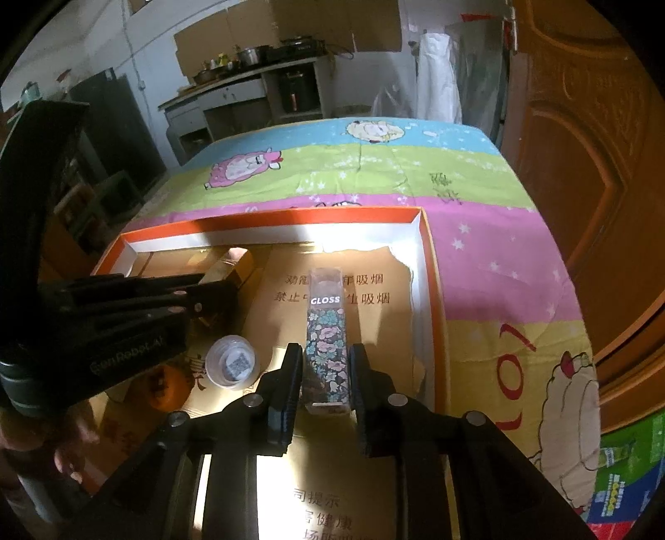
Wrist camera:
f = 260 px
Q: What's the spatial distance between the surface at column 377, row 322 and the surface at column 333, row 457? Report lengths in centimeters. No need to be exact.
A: It's about 8 centimeters.
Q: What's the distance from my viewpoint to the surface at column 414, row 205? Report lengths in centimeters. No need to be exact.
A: The camera is 21 centimeters from the surface at column 414, row 205.
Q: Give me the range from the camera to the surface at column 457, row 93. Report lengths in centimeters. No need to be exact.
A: Depth: 86 centimeters.
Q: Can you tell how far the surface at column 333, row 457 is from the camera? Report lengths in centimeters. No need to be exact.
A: 10 centimeters, roughly.
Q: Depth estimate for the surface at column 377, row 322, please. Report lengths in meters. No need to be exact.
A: I'd estimate 0.14 meters.
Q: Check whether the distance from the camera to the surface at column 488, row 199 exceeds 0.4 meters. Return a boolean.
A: false
